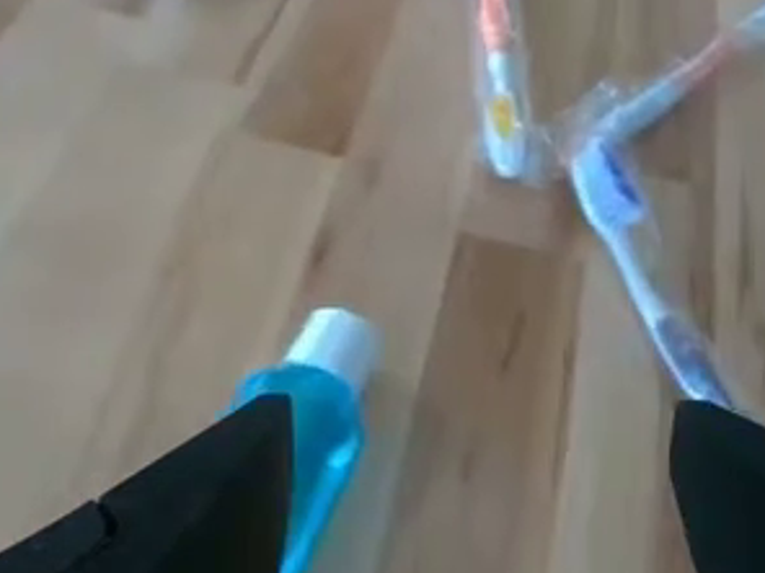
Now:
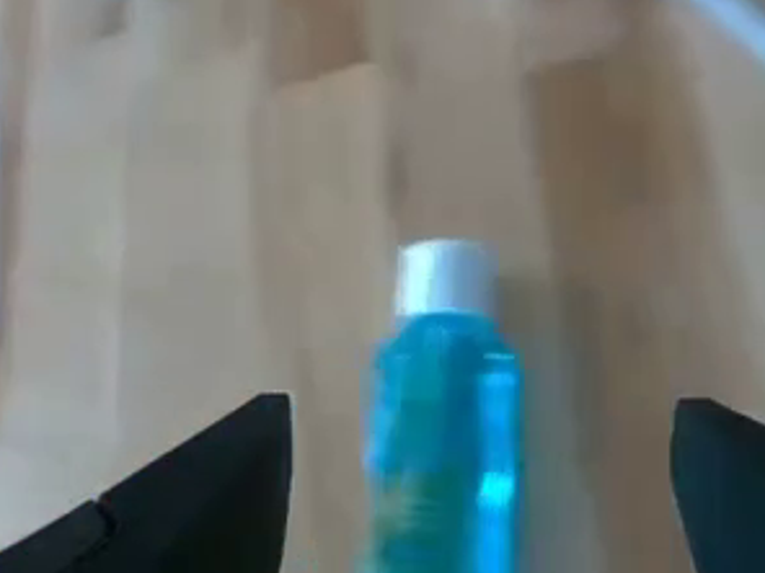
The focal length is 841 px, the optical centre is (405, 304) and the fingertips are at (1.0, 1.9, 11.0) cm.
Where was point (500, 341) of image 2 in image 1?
[357, 421]
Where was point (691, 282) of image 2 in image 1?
[524, 452]
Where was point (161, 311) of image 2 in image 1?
[42, 252]
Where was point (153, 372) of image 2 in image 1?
[9, 299]
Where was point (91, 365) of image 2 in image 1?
out of view
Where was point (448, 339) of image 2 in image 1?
[318, 395]
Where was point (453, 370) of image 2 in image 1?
[314, 419]
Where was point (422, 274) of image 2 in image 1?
[318, 334]
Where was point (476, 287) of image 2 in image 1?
[357, 369]
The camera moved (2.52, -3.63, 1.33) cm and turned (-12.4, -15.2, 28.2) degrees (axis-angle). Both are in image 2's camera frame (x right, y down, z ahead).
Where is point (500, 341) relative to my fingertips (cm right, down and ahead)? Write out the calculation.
Same point in image 1: (357, 421)
Lens distortion: small
Without the rotation = (357, 421) rotated by (12.4, 15.2, -28.2) degrees = (592, 199)
Parallax in y = 199 - 341 = -142 px
Pixels from centre = 199 - 304 = -105 px
Depth = (focal length * move down - pixels from centre * move ahead) / parallax = (841 * (-3.63) - (-105) * 1.33) / (-142) = (-3052.83 - (-139.65)) / (-142) = -2913.18 / (-142) = 20.5 cm
Right of the camera = (x - centre x) * depth / focal length = (500 - 405) * 20.5 / 841 = 2.3 cm
Down from the camera = (y - centre y) * depth / focal length = (341 - 304) * 20.5 / 841 = 0.9 cm
From the fingertips = (right, down, depth) - fingertips = (2.3, 0.9, 20.5) - (1.0, 1.9, 11.0) = (1.3, -1.0, 9.5) cm
Between the fingers? no
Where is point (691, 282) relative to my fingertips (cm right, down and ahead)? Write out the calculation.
Same point in image 1: (524, 452)
Lens distortion: small
Without the rotation = (524, 452) rotated by (12.4, 15.2, -28.2) degrees = (773, 143)
Parallax in y = 143 - 282 = -139 px
Pixels from centre = 143 - 304 = -161 px
Depth = (focal length * move down - pixels from centre * move ahead) / parallax = (841 * (-3.63) - (-161) * 1.33) / (-139) = (-3052.83 - (-214.13)) / (-139) = -2838.7 / (-139) = 20.4 cm
Right of the camera = (x - centre x) * depth / focal length = (691 - 405) * 20.4 / 841 = 6.9 cm
Down from the camera = (y - centre y) * depth / focal length = (282 - 304) * 20.4 / 841 = -0.5 cm
From the fingertips = (right, down, depth) - fingertips = (6.9, -0.5, 20.4) - (1.0, 1.9, 11.0) = (5.9, -2.4, 9.4) cm
Between the fingers? no
